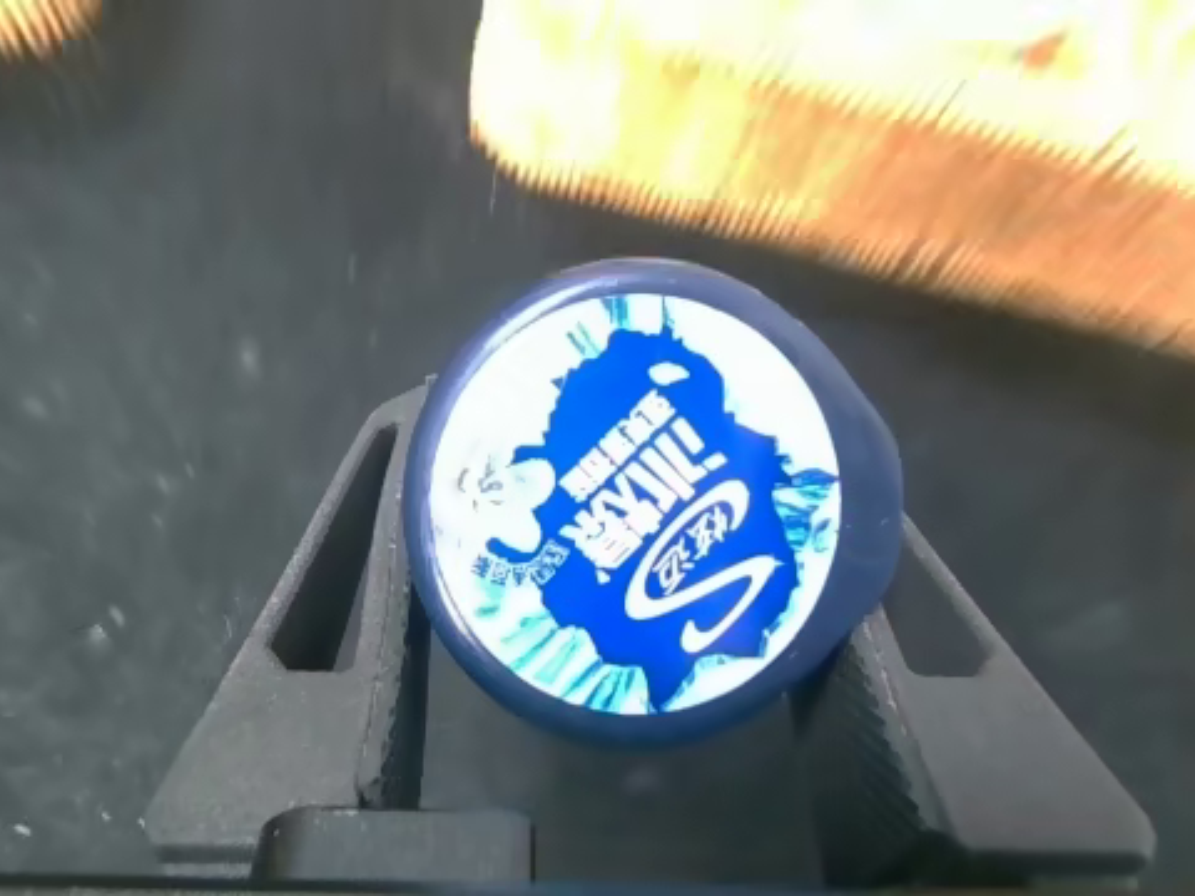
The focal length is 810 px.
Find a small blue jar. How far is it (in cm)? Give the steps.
Pixel: (653, 496)
Opposite edges: (458, 661), (824, 351)
Apparent size = sqrt((824 - 458)^2 + (661 - 351)^2) = 480 px
True size: about 4.8 cm
Distance from the camera = focal length * true size / apparent size = 810 * 4.8 / 480 = 8.1 cm
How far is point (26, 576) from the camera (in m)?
0.192
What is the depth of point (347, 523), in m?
0.098
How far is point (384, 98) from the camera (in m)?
0.221
